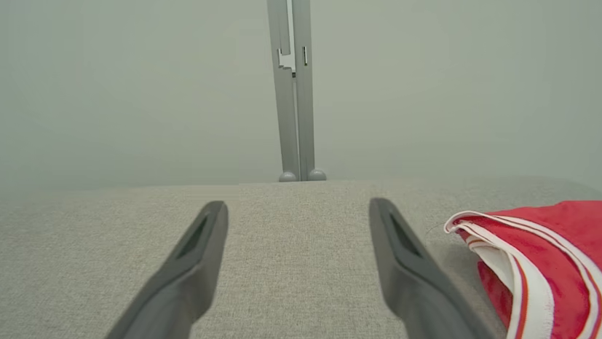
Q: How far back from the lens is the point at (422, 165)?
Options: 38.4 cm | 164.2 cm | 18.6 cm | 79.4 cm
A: 79.4 cm
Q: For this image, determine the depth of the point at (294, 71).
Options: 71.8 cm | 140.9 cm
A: 71.8 cm
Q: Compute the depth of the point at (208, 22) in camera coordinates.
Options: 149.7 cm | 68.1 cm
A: 68.1 cm
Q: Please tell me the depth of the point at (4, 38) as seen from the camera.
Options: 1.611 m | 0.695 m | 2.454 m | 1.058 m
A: 0.695 m
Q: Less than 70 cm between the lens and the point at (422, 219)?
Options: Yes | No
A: Yes
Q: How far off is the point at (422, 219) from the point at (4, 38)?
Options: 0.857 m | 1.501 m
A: 0.857 m
